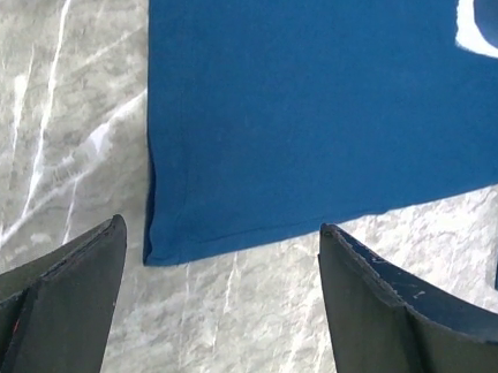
remaining end effector advance to the blue cloth @ <318, 94>: 151 millimeters.
